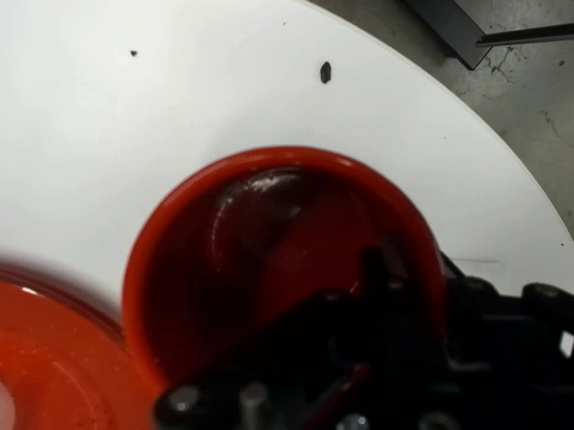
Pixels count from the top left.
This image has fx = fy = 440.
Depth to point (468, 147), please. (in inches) 10.6 in.
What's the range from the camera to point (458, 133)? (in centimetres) 26.6 cm.
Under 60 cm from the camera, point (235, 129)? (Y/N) Y.
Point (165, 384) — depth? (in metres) 0.145 m.
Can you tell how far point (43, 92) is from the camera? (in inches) 9.3 in.
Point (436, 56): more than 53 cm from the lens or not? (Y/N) Y.
